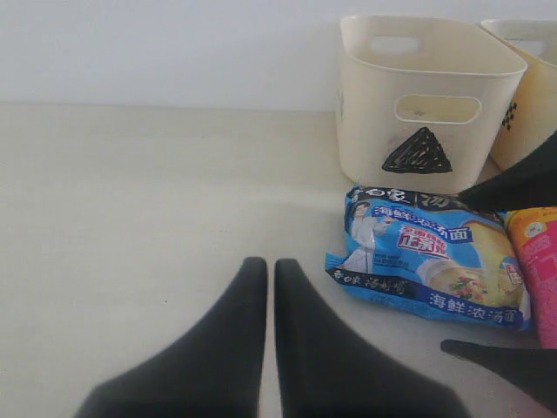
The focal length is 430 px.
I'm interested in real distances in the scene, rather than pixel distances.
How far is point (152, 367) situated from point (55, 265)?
1.217ft

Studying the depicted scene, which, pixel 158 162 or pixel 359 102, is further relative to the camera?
pixel 158 162

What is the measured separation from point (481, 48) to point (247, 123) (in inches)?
12.88

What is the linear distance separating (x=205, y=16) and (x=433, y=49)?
0.33m

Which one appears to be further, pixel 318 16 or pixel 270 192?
pixel 318 16

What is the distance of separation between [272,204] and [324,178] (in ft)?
0.27

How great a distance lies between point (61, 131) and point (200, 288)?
1.216 ft

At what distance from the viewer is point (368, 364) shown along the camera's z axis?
6.2cm

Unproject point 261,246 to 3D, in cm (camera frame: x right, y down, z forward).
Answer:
(-1.5, 5.5, 41.4)

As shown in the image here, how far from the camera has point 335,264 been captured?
34.5 cm

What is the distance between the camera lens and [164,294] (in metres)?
0.36

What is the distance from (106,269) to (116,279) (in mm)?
17

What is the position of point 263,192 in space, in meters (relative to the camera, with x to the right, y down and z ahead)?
(-0.016, 0.003, 0.493)

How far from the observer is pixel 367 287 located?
32.6cm

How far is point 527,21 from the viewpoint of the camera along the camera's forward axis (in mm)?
599

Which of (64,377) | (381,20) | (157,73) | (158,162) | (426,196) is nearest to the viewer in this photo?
(64,377)

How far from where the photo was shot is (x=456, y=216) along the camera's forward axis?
35.3 cm

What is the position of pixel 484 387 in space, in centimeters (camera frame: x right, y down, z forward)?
(14.4, 13.7, 30.0)

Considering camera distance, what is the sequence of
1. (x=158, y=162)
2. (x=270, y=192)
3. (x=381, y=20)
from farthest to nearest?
(x=381, y=20), (x=158, y=162), (x=270, y=192)

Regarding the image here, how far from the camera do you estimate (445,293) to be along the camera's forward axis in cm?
31.1

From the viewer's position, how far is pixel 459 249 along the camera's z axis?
0.33m

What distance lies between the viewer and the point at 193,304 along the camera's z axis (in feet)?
1.16

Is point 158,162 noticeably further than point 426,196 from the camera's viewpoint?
Yes
